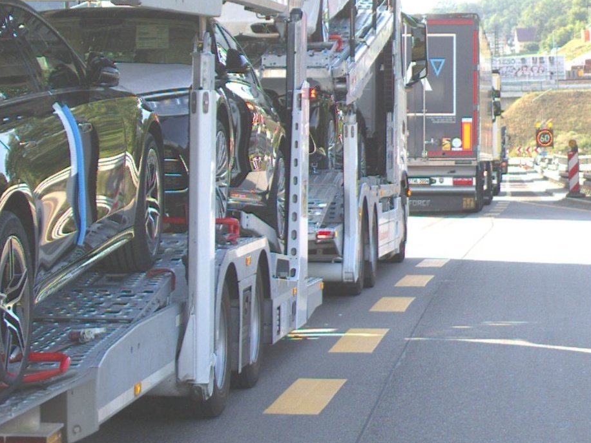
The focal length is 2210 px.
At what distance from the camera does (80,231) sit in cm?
910

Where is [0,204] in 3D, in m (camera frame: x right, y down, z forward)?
(-1.04, -0.06, 7.83)

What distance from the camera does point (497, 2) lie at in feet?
144

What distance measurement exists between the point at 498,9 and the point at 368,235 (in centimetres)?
2535

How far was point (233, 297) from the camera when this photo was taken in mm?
11374

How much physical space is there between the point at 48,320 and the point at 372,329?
7.07 m

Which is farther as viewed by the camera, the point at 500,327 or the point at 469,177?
the point at 469,177

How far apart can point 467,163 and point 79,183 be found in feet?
116

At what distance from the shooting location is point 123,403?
911 cm

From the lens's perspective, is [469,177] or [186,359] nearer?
[186,359]

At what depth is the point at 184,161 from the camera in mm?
11928

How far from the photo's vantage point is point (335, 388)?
42.5 feet

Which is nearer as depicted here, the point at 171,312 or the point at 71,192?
the point at 71,192

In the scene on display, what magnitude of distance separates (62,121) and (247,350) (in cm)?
309

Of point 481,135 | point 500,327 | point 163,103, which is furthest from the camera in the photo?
point 481,135

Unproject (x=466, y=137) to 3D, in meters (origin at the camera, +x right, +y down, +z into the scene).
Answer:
(3.40, -1.65, 43.91)

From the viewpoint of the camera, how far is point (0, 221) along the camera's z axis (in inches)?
319

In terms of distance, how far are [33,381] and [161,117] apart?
147 inches

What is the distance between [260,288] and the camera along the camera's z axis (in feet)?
40.1

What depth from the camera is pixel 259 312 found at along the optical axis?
1227 cm

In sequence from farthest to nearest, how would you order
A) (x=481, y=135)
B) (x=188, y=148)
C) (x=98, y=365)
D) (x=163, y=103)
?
(x=481, y=135), (x=163, y=103), (x=188, y=148), (x=98, y=365)

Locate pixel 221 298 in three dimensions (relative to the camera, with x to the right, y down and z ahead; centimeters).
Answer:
(-36, 37, 1078)

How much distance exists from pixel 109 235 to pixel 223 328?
769 mm
